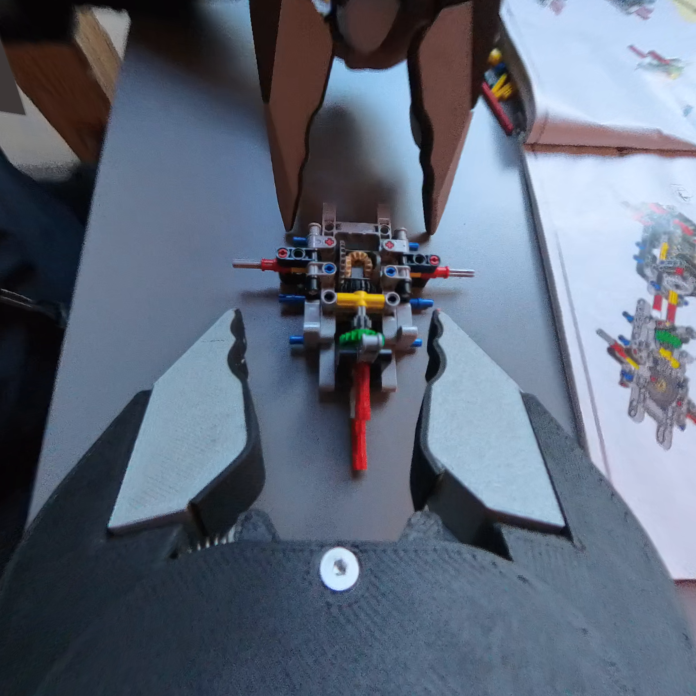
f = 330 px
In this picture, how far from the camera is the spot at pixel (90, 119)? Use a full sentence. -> The distance from the camera to the spot at pixel (90, 119) is 33.0 inches.
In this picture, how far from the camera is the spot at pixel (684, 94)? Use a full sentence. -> The distance from the camera to the spot at pixel (684, 94) is 9.8 inches.
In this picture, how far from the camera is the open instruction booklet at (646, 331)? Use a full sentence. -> The distance from the camera to the open instruction booklet at (646, 331) is 7.7 inches.
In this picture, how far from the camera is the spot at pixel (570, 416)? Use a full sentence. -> The distance from the camera to the spot at pixel (570, 416) is 7.2 inches.
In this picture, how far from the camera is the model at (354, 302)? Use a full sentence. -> The distance from the camera to the model at (354, 302) is 6.5 inches.
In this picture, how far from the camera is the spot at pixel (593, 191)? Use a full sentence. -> The distance from the camera to the spot at pixel (593, 191) is 8.8 inches.
